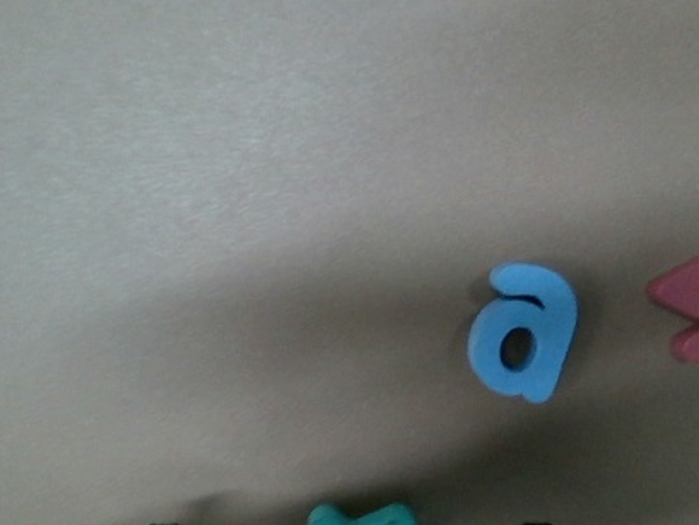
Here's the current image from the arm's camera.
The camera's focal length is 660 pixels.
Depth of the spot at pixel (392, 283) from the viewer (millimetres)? 167 mm
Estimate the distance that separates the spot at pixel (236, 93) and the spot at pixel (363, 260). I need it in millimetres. 51 mm
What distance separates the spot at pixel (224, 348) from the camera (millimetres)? 167 mm
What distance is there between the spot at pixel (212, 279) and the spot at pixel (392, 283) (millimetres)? 44 mm
